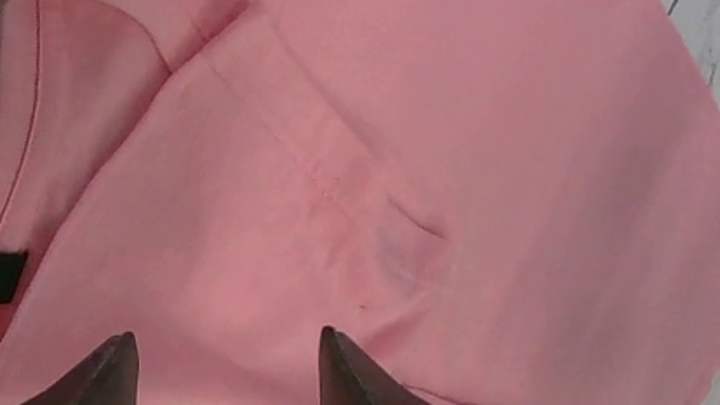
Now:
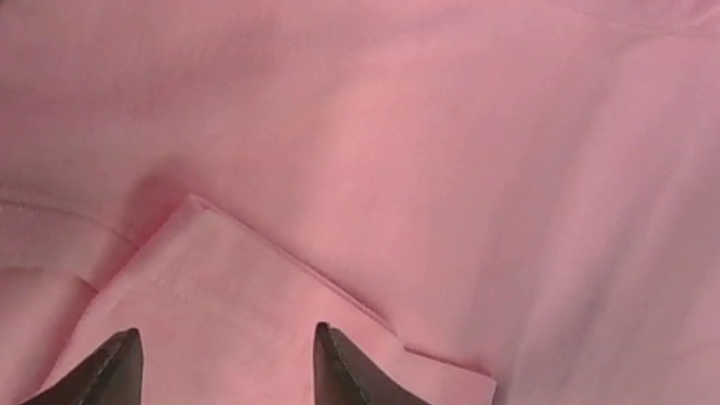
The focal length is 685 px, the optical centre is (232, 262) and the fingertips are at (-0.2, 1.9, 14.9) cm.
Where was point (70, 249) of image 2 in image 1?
[162, 23]
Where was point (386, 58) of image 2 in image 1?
out of view
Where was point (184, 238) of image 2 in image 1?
[243, 44]
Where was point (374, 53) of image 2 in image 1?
out of view
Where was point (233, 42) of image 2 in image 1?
out of view
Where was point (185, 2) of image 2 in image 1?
out of view
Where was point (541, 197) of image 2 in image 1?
[497, 93]
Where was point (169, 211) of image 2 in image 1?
[234, 16]
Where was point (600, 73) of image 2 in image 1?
out of view
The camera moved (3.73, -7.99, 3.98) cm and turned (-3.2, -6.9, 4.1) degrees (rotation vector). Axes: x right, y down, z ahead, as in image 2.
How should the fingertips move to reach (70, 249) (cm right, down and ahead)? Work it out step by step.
Same point in image 1: (162, 23)
Lens distortion: small
With the camera's turn undone = (162, 23) rotated by (3.2, 6.9, -4.1) degrees = (226, -16)
Disparity in y = -16 − 249 = -265 px
Pixels from centre = -16 − 262 = -278 px
Depth = (focal length × move down − pixels from centre × move ahead) ÷ disparity = (685 × (-7.99) − (-278) × 3.98) ÷ (-265) = (-5473.15 − (-1106.44)) ÷ (-265) = -4366.71 ÷ (-265) = 16.5 cm
Right of the camera = (x − centre x) × depth ÷ focal length = (70 − 232) × 16.5 ÷ 685 = -3.9 cm
Down from the camera = (y − centre y) × depth ÷ focal length = (249 − 262) × 16.5 ÷ 685 = -0.3 cm
Offset = (right, down, depth) − fingertips = (-3.9, -0.3, 16.5) − (-0.2, 1.9, 14.9) = (-3.7, -2.2, 1.6) cm
Between the fingers? no
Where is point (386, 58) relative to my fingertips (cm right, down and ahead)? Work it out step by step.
Same point in image 1: out of view, so can't triangulate
Estimated depth ≈ 19.1 cm
Right of the camera = (x − centre x) × depth ÷ focal length = (386 − 232) × 19.1 ÷ 685 = 4.3 cm
Down from the camera = (y − centre y) × depth ÷ focal length = (58 − 262) × 19.1 ÷ 685 = -5.7 cm
Offset = (right, down, depth) − fingertips = (4.3, -5.7, 19.1) − (-0.2, 1.9, 14.9) = (4.5, -7.6, 4.2) cm
Between the fingers? no
